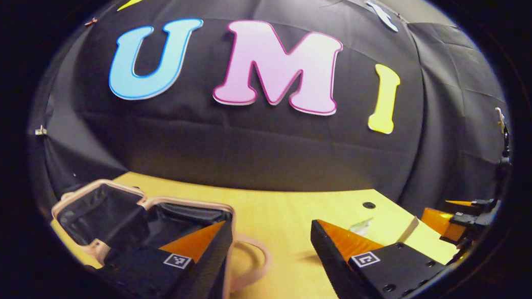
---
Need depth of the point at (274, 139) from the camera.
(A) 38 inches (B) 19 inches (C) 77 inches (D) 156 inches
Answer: (B)
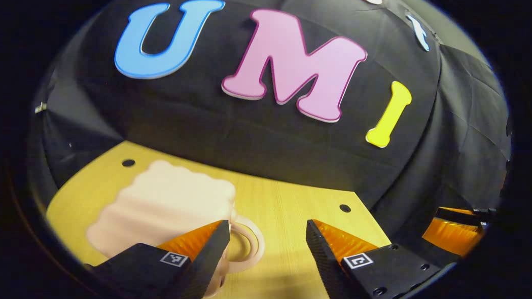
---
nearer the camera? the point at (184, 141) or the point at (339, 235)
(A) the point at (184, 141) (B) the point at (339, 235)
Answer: (B)
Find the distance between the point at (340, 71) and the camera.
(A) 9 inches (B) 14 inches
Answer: (B)
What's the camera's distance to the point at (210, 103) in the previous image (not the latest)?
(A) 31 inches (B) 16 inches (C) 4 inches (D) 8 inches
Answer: (B)
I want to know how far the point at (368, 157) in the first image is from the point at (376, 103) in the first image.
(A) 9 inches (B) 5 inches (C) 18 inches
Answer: (A)
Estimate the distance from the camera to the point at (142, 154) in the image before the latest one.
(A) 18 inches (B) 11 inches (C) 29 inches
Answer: (A)
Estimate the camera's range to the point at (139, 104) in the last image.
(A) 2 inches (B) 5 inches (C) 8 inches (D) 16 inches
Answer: (D)
